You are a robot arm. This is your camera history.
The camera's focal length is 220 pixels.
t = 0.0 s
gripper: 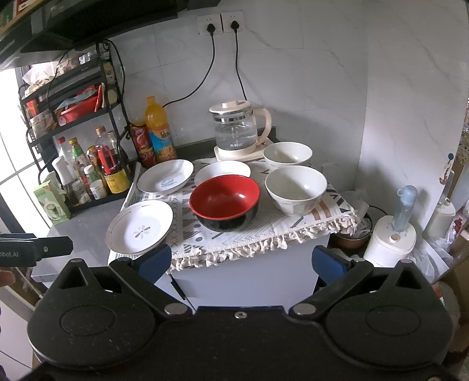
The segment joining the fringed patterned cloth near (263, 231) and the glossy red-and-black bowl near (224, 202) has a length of 13.0 cm.
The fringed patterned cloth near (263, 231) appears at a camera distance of 51.0 cm.
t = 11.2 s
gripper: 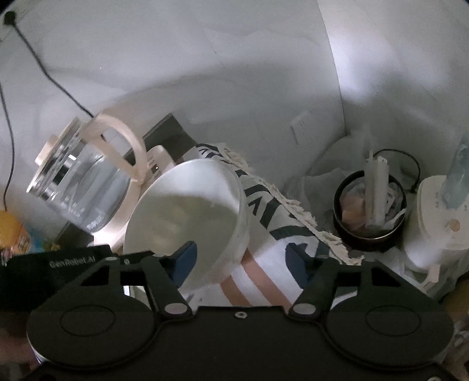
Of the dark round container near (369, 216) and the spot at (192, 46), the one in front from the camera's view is the spot at (192, 46).
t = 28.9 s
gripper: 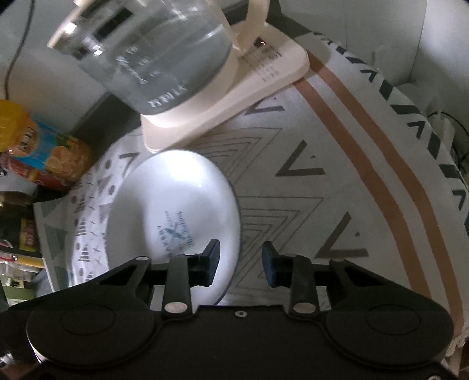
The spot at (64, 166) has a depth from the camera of 28.9 cm.
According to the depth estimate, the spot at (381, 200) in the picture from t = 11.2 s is 51.1 cm from the camera.
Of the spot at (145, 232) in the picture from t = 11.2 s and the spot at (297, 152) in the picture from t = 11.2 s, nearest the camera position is the spot at (145, 232) in the picture from t = 11.2 s.
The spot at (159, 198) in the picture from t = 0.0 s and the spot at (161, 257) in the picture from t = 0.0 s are 58.7 cm apart.
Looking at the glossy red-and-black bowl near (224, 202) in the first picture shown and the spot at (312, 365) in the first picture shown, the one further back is the glossy red-and-black bowl near (224, 202) in the first picture shown.
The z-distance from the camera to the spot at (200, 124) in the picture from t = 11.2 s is 50.8 cm.
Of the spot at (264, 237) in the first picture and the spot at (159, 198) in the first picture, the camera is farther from the spot at (159, 198) in the first picture.
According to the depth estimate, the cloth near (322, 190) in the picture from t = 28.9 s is 18.4 cm from the camera.
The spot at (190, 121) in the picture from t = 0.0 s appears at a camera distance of 82.5 cm.
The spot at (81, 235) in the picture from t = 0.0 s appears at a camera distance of 55.6 cm.
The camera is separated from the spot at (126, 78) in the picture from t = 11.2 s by 35.2 cm.
